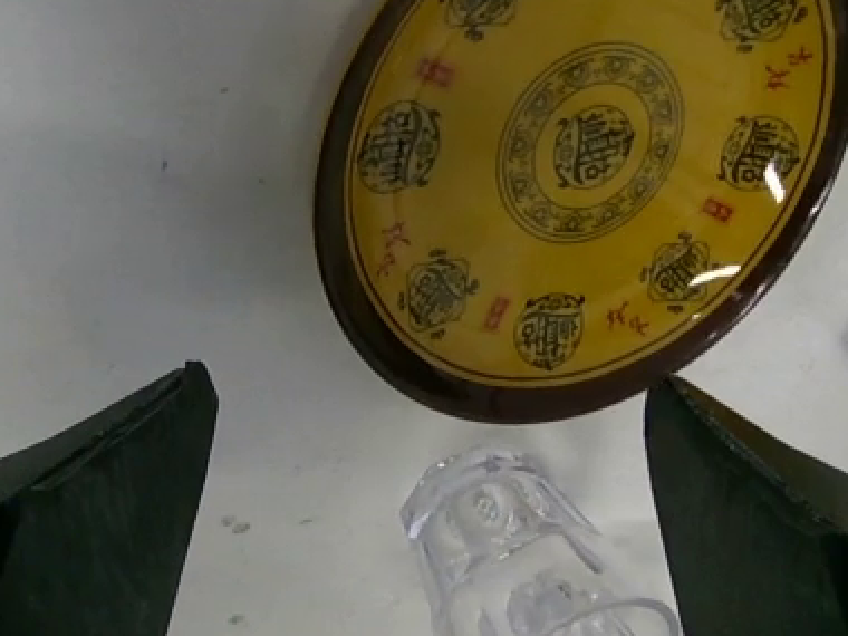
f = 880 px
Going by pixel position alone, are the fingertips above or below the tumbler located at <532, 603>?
above
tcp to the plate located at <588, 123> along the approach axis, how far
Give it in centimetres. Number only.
9.1
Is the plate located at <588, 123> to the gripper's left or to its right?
right
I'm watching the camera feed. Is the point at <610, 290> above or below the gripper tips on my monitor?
above
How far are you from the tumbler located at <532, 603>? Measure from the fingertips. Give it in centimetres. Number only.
10.3
